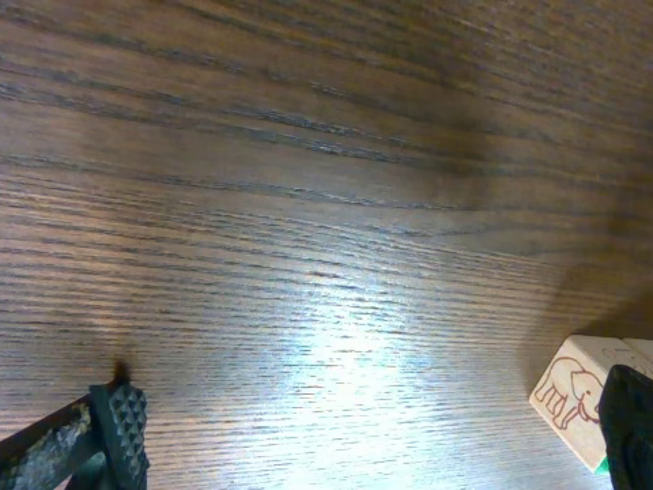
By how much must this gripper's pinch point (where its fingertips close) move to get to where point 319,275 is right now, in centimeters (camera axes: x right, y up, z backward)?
(-0.7, 2.7, -0.7)

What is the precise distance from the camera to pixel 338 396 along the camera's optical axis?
123 millimetres

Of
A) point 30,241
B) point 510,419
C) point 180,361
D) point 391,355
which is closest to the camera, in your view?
point 30,241

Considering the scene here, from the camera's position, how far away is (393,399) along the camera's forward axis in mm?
131

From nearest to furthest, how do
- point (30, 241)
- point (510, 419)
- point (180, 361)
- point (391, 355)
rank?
point (30, 241) < point (180, 361) < point (391, 355) < point (510, 419)

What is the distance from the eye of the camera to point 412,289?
11.3cm

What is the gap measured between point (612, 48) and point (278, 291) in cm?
9.6

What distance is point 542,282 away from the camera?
127 millimetres

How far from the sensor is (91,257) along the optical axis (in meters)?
0.085

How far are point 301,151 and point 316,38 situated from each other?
0.021 m

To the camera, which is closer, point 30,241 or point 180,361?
point 30,241

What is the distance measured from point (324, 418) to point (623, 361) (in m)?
0.101

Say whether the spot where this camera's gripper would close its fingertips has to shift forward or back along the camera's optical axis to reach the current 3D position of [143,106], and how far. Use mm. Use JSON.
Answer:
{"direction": "back", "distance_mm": 19}

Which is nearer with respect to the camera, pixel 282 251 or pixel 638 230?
pixel 282 251

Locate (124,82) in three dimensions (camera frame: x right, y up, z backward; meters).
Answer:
(-0.032, 0.026, -0.073)

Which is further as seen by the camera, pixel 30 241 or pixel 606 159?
pixel 606 159

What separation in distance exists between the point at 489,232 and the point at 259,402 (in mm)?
74

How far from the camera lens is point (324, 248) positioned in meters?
0.099

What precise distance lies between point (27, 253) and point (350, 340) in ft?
0.235

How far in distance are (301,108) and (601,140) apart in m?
0.080

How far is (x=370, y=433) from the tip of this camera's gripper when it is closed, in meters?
0.047

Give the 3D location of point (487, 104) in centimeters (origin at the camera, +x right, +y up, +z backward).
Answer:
(3.5, 3.1, -9.5)

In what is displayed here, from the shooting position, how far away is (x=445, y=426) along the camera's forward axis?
0.478 ft

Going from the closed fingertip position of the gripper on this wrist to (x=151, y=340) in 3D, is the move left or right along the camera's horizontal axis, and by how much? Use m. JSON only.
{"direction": "left", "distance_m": 0.043}

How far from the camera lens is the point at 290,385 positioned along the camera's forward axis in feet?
0.378

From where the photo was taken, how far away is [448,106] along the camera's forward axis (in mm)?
92

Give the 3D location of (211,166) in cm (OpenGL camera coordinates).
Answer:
(-2.1, 1.4, -8.3)
